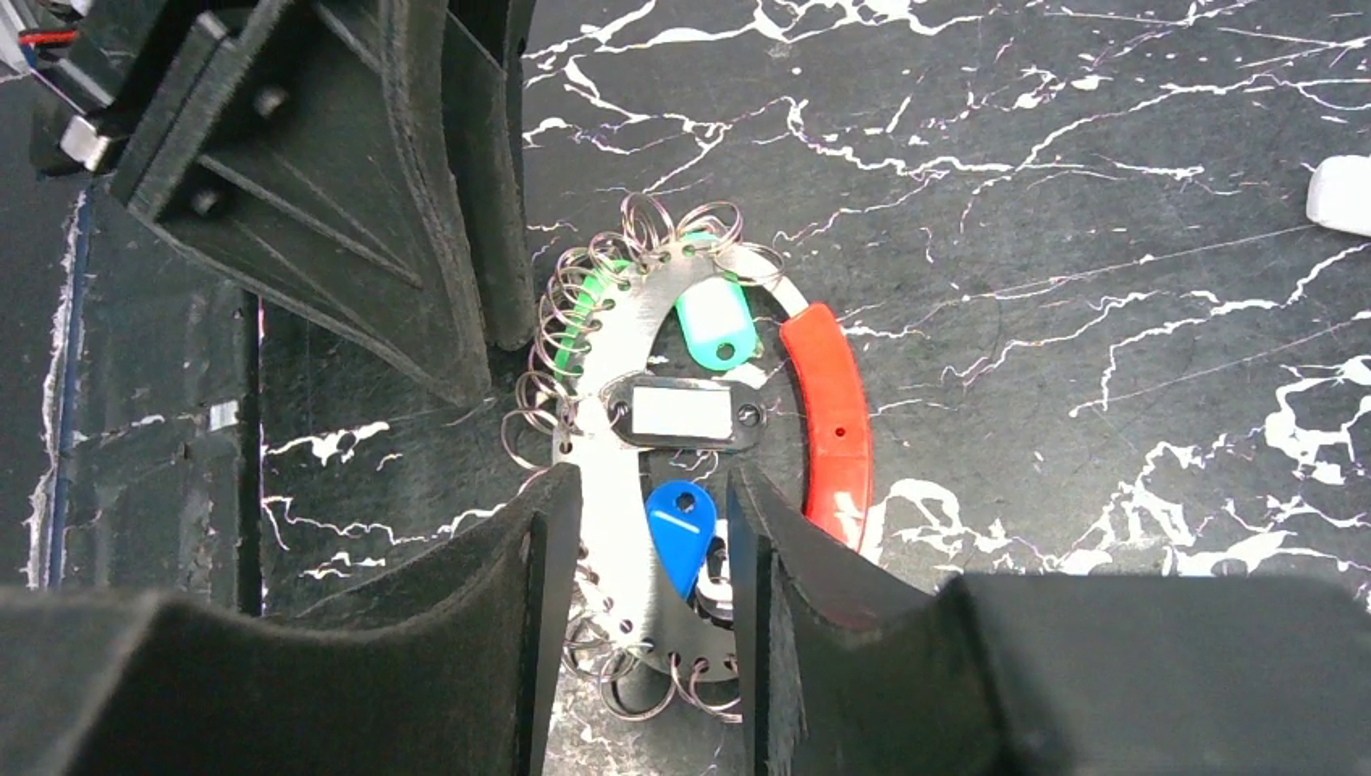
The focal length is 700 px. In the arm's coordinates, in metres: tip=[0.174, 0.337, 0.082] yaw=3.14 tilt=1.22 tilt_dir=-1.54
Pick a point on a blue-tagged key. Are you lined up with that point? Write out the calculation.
Blue-tagged key: pixel (683, 513)
Where the gripper would land, going straight down: (677, 522)
Gap right in the picture ≈ 0.002 m
Gap up in the picture ≈ 0.002 m
Picture right, in the arm's axes = (cos(yaw), sin(yaw)) = (cos(3.14), sin(3.14)) = (-1.000, 0.002)
Picture up, in the arm's axes = (-sin(yaw), cos(yaw)) = (-0.002, -1.000)
Move = gap right · picture right + gap up · picture up = 0.002 · (-1.000, 0.002) + 0.002 · (-0.002, -1.000) = (-0.002, -0.002) m
New position = tip + move = (0.174, 0.337) + (-0.002, -0.002) = (0.172, 0.335) m
Distance to move = √((-0.002)² + (-0.002)²) = 0.003 m
Lined up (within 0.02 m)? 0.003 < 0.02, so yes
